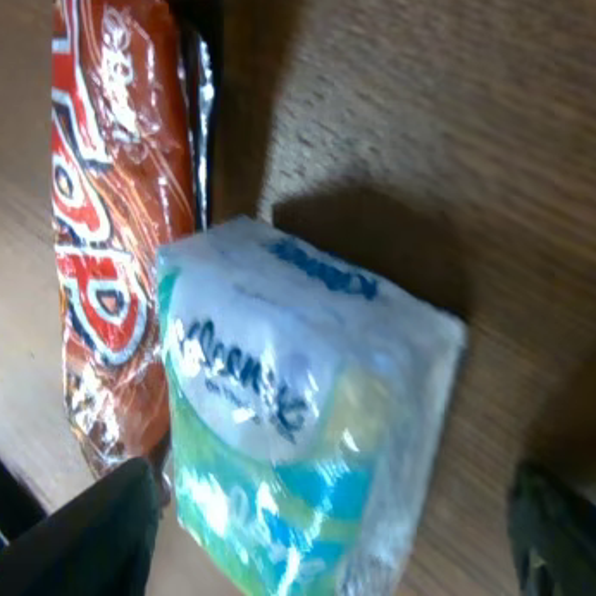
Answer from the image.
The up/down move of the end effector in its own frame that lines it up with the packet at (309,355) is 2.7 cm up.
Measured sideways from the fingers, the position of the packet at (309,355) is 0.3 cm to the left.
